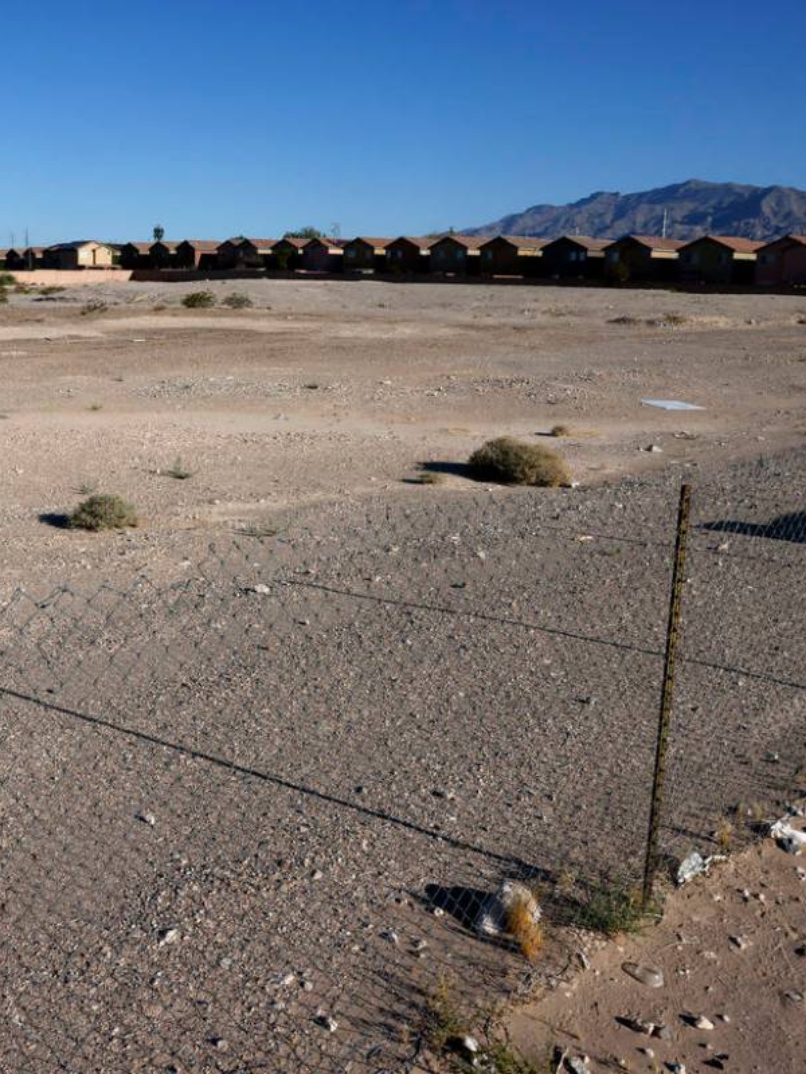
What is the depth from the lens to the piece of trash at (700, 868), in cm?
636.7
